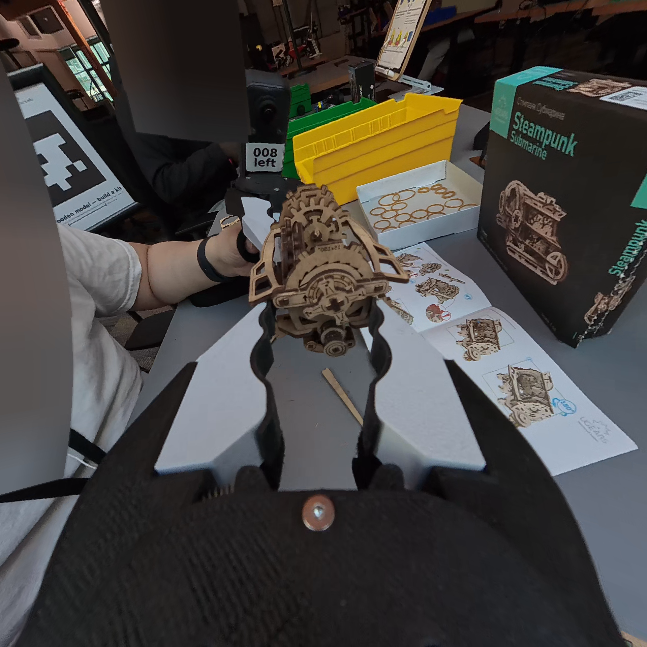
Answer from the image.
> Is the point at [102, 205] nearer to the camera than the point at [178, 212], or the other way round?
The point at [102, 205].
> Which is nearer to us in this shot, the point at [83, 91] or the point at [556, 350]?
It looks like the point at [556, 350] is nearer.
> What is the direct line distance between the point at [178, 212] and the point at [350, 160]?
Just about 94.1 cm.
> Quick one: how much further out is the point at [479, 199] than the point at [404, 359]?
Estimated 32.7 cm.
> Report the point-to-point distance between the point at [479, 199] and the point at [556, 350].
Straight line: 27.9 cm.
